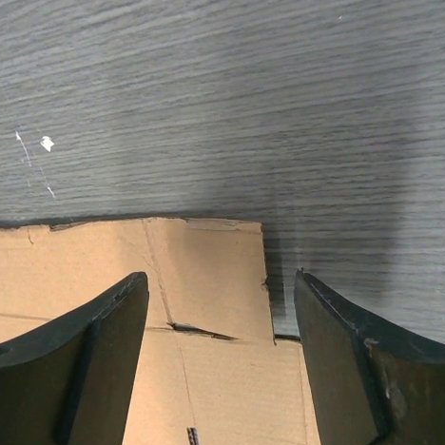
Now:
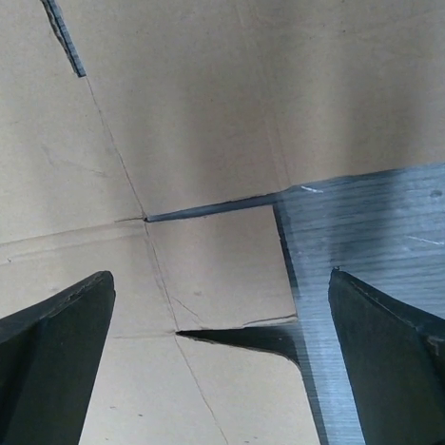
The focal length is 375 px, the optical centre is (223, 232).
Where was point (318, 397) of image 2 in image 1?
out of view
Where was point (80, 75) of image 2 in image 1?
out of view
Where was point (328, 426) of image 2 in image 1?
out of view
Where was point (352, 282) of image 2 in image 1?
on the gripper
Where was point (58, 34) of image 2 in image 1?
out of view
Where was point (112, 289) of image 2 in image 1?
on the gripper
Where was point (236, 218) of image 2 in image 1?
out of view
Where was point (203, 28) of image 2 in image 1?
out of view
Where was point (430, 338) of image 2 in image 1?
on the gripper
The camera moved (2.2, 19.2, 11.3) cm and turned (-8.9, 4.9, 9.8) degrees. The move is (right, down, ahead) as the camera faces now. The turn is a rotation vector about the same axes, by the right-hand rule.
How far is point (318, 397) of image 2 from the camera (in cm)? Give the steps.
Match in image 1: out of view, so can't triangulate
Depth by eye: about 19.3 cm
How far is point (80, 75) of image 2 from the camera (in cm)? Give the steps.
Match in image 1: out of view, so can't triangulate
Depth by eye: about 13.9 cm
